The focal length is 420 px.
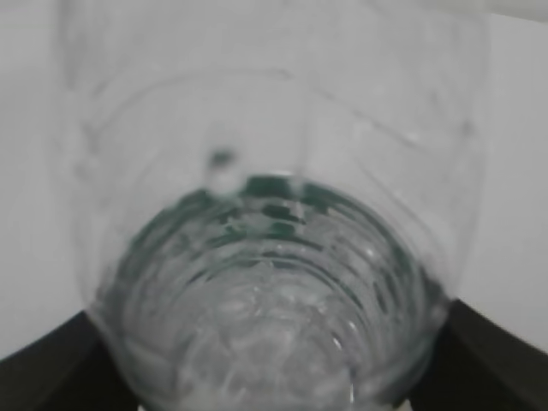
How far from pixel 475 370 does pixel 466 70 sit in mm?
281

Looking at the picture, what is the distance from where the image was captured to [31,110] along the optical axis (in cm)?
26.1

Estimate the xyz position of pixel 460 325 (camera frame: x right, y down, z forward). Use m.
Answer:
(0.035, 0.026, 0.081)

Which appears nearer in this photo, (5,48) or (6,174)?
(6,174)

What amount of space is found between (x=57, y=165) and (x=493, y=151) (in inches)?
9.68

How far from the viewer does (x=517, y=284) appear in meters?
0.177

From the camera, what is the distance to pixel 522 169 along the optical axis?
0.228 m

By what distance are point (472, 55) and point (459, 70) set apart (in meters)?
0.026

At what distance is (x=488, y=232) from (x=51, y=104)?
0.864ft

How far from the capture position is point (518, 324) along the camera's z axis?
0.539 feet

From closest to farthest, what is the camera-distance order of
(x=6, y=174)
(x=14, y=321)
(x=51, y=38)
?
(x=14, y=321), (x=6, y=174), (x=51, y=38)

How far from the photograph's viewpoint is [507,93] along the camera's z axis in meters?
0.282

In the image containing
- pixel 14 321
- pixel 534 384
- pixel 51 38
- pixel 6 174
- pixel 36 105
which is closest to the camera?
pixel 534 384

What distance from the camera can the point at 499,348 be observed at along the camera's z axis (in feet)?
0.242

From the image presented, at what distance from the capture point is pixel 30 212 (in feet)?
0.662

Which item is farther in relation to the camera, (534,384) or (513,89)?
(513,89)

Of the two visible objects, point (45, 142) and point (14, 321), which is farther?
point (45, 142)

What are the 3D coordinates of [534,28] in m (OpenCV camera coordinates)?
(0.216, -0.135, 0.353)

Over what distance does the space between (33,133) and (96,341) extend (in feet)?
0.686

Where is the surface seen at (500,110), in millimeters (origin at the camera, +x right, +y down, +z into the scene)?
(141, -50, 267)

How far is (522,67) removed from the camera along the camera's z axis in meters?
0.307

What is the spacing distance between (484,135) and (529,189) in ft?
0.151

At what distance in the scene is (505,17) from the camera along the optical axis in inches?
14.48
